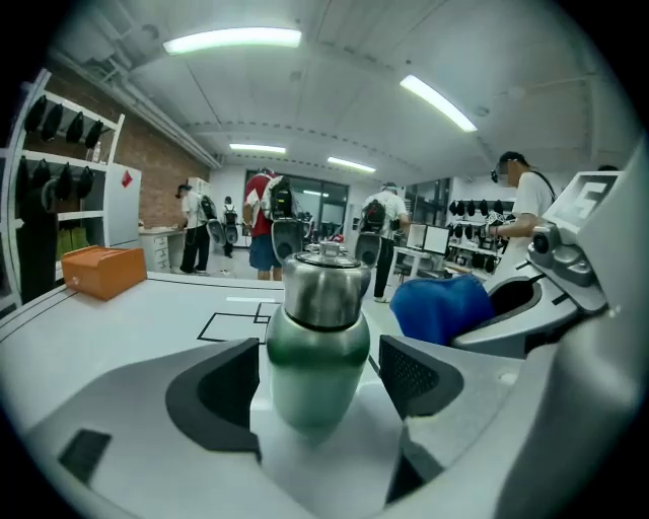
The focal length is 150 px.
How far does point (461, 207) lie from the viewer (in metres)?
2.063

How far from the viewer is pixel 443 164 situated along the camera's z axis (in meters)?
2.672

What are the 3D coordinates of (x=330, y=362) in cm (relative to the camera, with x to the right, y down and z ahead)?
(0.3, 4.9, 6.7)

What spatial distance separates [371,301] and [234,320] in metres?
2.155

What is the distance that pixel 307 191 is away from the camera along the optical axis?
16.192 ft

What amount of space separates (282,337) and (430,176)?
16.902 feet

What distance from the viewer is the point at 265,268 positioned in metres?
1.538

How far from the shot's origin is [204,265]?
2.229 meters

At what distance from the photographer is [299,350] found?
0.221ft

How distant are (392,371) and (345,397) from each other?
0.036 metres

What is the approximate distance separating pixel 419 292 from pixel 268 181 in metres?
1.597

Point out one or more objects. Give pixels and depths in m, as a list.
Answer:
- bottle (319, 336): 0.068 m

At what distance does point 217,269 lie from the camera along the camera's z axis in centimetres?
255.0

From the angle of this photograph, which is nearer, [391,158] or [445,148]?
[445,148]

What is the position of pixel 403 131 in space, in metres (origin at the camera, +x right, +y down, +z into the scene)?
(1.439, -2.354, 2.083)

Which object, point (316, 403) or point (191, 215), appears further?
point (191, 215)

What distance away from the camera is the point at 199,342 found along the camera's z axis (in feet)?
0.508

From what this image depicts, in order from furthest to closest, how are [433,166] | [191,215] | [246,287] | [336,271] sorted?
[433,166], [191,215], [246,287], [336,271]
